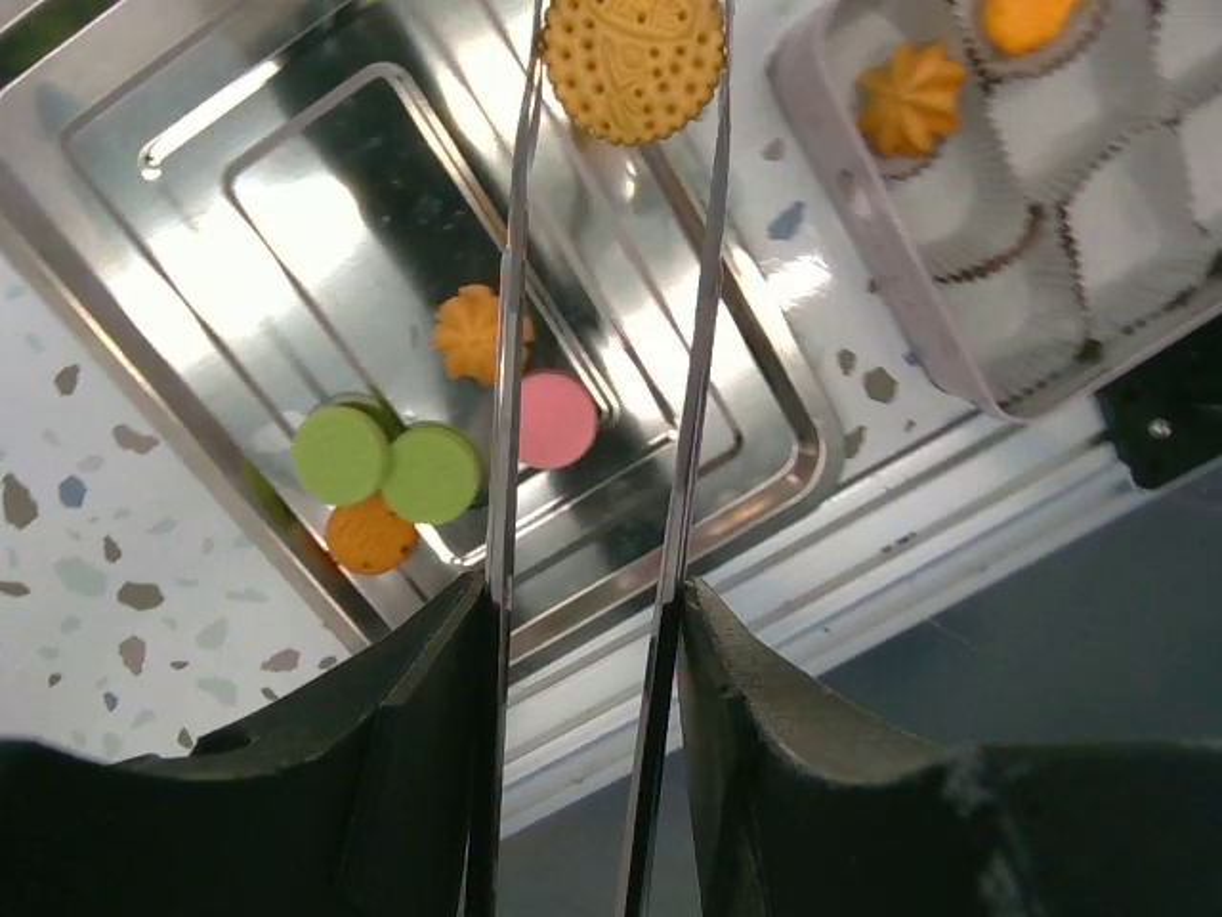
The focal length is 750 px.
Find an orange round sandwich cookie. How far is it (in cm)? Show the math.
Position in the image: (634, 65)
Opposite edges: (548, 72), (720, 72)
Apparent size = 720 - 548 = 172 px
Real size ≈ 4.6 cm
Depth = focal length · real size / apparent size = 750 · 4.6 / 172 = 20.1 cm
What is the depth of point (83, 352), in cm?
32.0
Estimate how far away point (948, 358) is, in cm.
31.2
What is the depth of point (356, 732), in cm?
7.1
